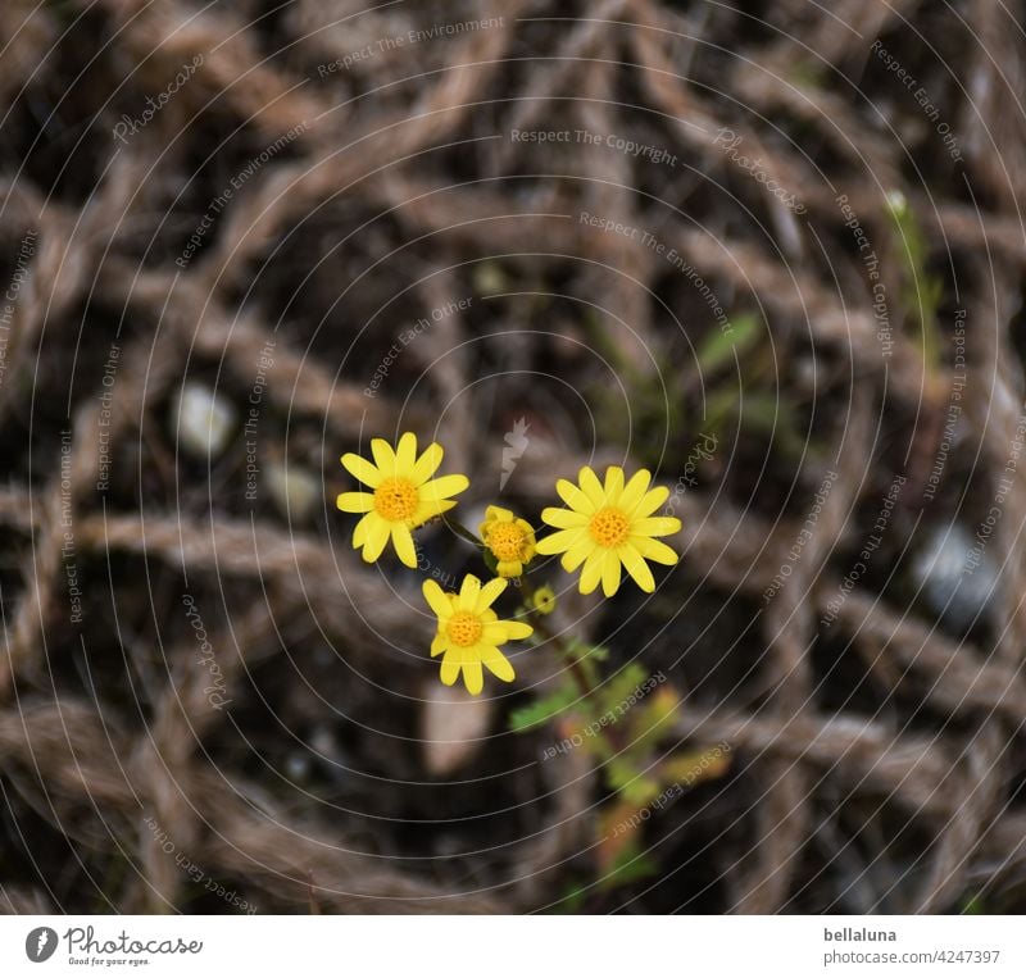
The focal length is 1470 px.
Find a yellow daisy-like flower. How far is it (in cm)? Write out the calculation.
Pixel: (609, 528)
Endpoints: (541, 518), (675, 532)
Apparent size = sqrt((675 - 541)^2 + (532 - 518)^2) = 135 px
Real size: about 2.5 cm
Distance = focal length * real size / apparent size = 1470 * 2.5 / 135 = 27.2 cm
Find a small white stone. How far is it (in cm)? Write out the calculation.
Pixel: (957, 576)
Endpoints: (941, 527), (971, 626)
Apparent size = sqrt((971 - 941)^2 + (626 - 527)^2) = 103 px
Real size: about 2.1 cm
Distance = focal length * real size / apparent size = 1470 * 2.1 / 103 = 30.0 cm
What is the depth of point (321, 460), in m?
0.298
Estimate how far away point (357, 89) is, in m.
0.299
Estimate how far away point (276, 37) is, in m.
0.297
